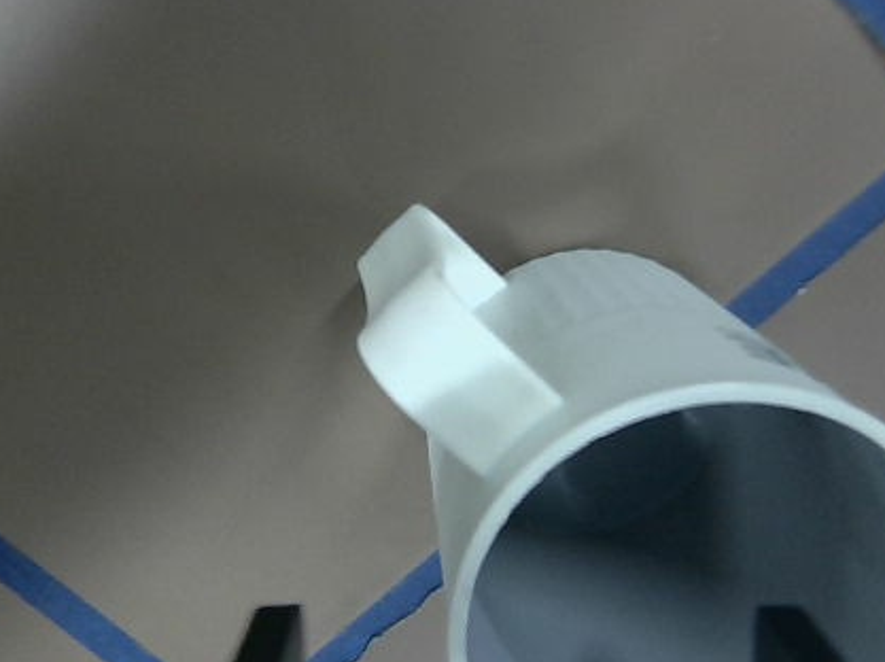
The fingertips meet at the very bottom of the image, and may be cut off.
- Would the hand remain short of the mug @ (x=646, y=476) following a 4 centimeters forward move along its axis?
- yes
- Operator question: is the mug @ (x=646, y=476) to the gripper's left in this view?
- no
